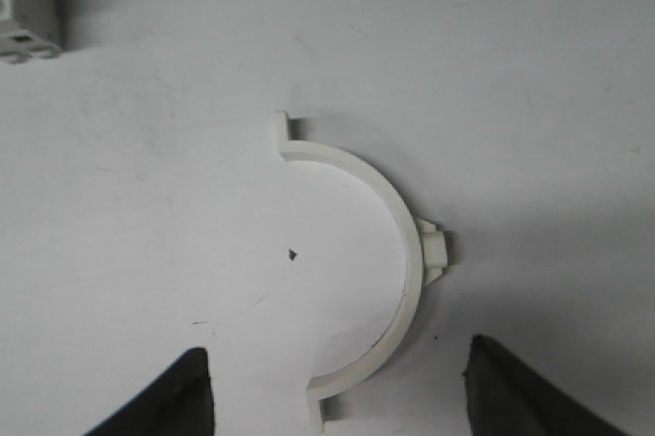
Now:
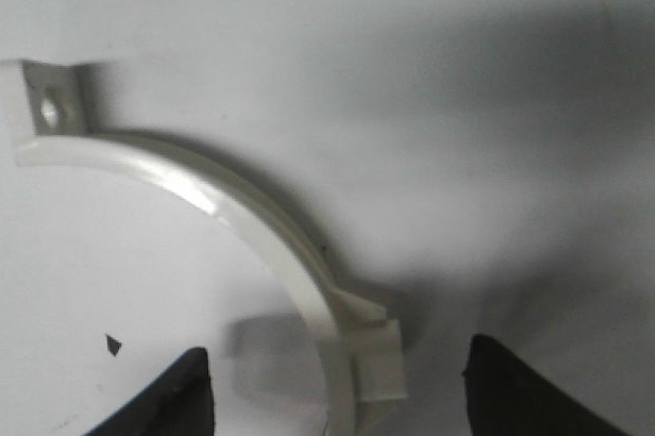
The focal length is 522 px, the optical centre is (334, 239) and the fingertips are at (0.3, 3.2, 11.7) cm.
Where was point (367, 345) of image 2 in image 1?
[428, 241]
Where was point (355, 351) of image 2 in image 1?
[423, 243]
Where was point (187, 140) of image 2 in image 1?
[345, 148]
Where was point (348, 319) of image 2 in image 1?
[419, 230]
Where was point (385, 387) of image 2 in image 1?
[437, 260]
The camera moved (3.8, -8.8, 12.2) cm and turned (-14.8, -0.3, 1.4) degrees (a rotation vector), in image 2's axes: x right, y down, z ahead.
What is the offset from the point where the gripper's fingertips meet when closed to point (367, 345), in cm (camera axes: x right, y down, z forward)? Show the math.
In image 1: (428, 241)
Lens distortion: small
Corrected for the turn = (428, 241) rotated by (14.8, 0.3, -1.4) degrees = (432, 101)
Parallax in y = 101 - 345 = -244 px
Pixels from centre = 101 - 239 = -138 px
Depth = (focal length * move down - pixels from centre * move ahead) / parallax = (522 * (-8.8) - (-138) * 12.2) / (-244) = (-4593.6 - (-1683.6)) / (-244) = -2910 / (-244) = 11.9 cm
Right of the camera = (x - centre x) * depth / focal length = (367 - 334) * 11.9 / 522 = 0.8 cm
Down from the camera = (y - centre y) * depth / focal length = (345 - 239) * 11.9 / 522 = 2.4 cm
Offset = (right, down, depth) - fingertips = (0.8, 2.4, 11.9) - (0.3, 3.2, 11.7) = (0.5, -0.8, 0.2) cm
Would closing now pinch that exact spot? maybe
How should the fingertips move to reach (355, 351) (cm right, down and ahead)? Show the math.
In image 1: (423, 243)
Lens distortion: small
Corrected for the turn = (423, 243) rotated by (14.8, 0.3, -1.4) degrees = (427, 103)
Parallax in y = 103 - 351 = -248 px
Pixels from centre = 103 - 239 = -136 px
Depth = (focal length * move down - pixels from centre * move ahead) / parallax = (522 * (-8.8) - (-136) * 12.2) / (-248) = (-4593.6 - (-1659.2)) / (-248) = -2934.4 / (-248) = 11.8 cm
Right of the camera = (x - centre x) * depth / focal length = (355 - 334) * 11.8 / 522 = 0.5 cm
Down from the camera = (y - centre y) * depth / focal length = (351 - 239) * 11.8 / 522 = 2.5 cm
Offset = (right, down, depth) - fingertips = (0.5, 2.5, 11.8) - (0.3, 3.2, 11.7) = (0.2, -0.7, 0.1) cm
Would closing now pinch that exact spot? yes
